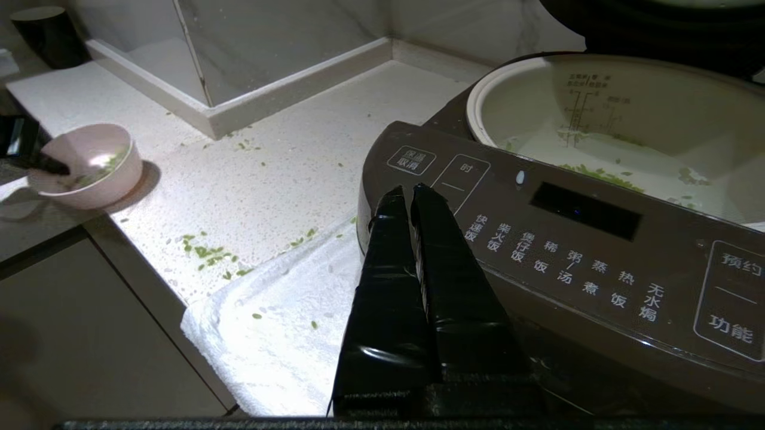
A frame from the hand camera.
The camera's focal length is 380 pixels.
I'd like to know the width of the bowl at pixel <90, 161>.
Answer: 13.3 centimeters.
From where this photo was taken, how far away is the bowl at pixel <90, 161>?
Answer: 53.0 centimeters.
